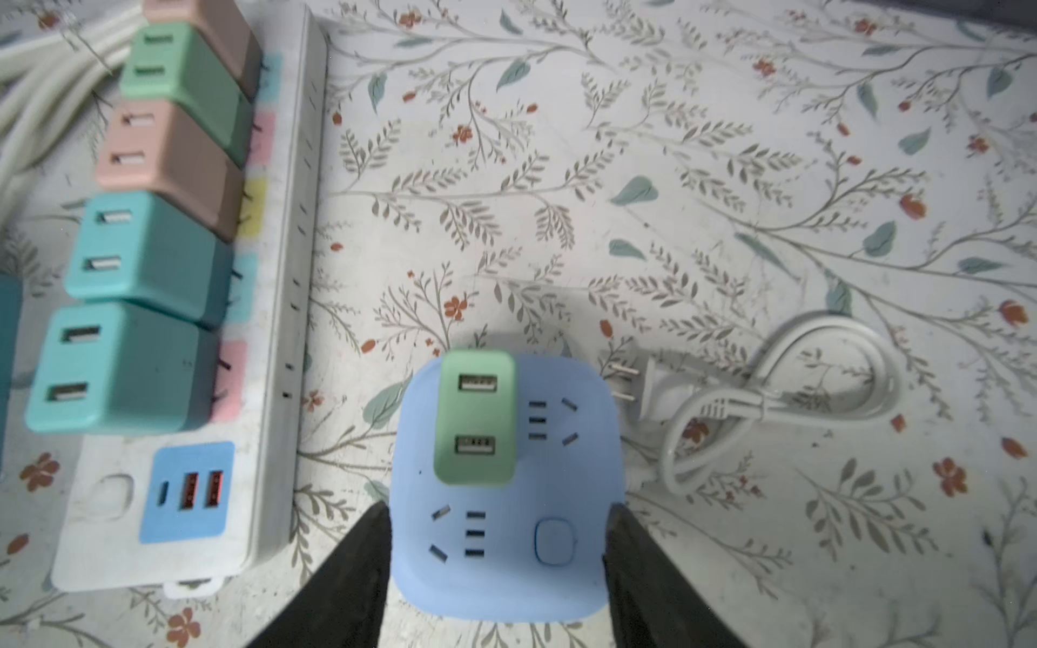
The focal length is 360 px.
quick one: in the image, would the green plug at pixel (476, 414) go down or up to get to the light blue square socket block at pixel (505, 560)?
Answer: down
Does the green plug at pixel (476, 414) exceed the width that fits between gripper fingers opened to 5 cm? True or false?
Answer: false
